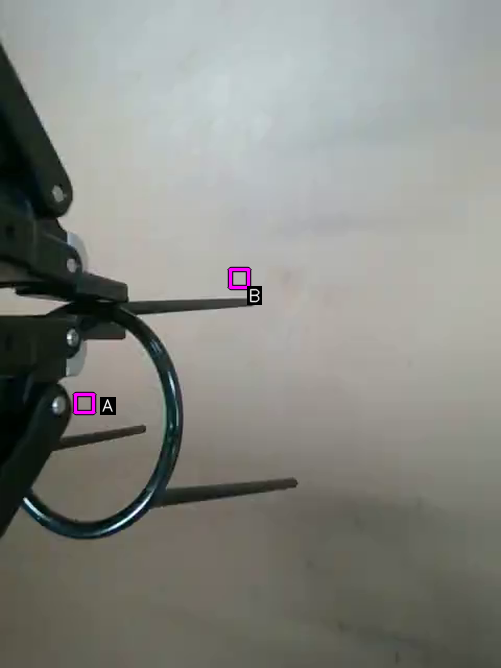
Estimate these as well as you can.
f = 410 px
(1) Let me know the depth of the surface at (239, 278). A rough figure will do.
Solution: 340 mm
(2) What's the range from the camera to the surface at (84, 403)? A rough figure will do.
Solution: 385 mm
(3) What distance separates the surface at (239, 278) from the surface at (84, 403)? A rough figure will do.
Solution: 193 mm
